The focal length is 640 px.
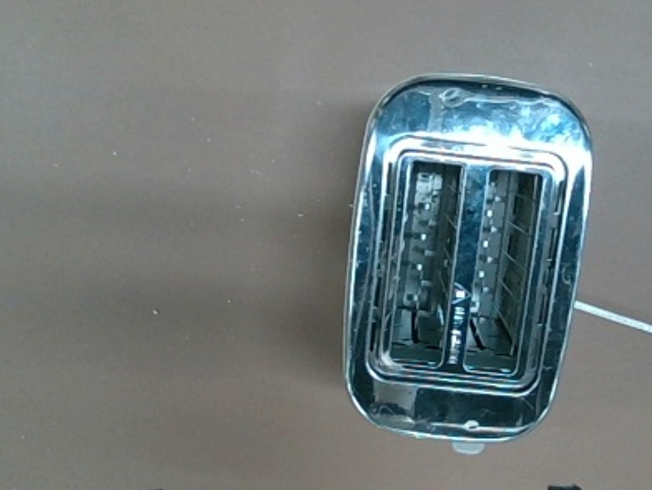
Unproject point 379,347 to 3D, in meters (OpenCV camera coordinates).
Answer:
(0.037, 0.071, 0.441)

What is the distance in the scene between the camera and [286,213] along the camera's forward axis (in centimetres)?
61.4

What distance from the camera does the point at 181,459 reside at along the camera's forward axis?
0.664 meters

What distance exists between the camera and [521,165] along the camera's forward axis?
40.3 centimetres

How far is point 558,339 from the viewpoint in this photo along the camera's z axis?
422 mm

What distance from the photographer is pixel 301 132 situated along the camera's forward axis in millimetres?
601

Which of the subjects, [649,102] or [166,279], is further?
[166,279]

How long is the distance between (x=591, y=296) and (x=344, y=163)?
0.871ft

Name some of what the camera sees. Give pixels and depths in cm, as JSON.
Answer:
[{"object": "toaster", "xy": [473, 274], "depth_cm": 42.0}]

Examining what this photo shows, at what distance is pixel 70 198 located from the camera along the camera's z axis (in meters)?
0.639

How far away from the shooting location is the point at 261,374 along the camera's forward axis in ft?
2.098

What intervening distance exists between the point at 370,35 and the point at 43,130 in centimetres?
31.7

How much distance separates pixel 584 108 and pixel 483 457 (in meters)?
0.351

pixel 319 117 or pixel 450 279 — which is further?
pixel 319 117

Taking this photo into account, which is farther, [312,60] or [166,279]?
[166,279]

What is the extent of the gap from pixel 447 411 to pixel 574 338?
22.3 centimetres

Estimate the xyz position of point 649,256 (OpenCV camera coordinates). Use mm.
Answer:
(304, 11, 573)

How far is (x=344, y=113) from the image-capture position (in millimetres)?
593
